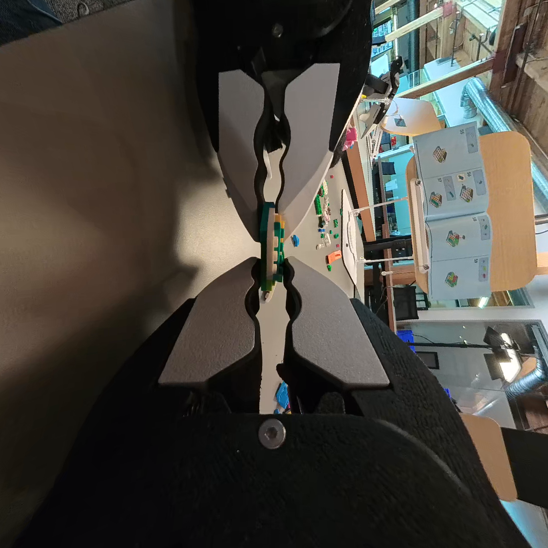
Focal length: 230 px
Query: Estimate how far from the lens the grey desk seen at 104,177 is.
Result: 10.0 cm
Query: How much distance separates the camera from the open booklet seen at 453,213?
Result: 50.8 cm
Query: Identify the one closer to the camera: the flat lego plate seen at 271,246 or pixel 336,319.
Result: Pixel 336,319
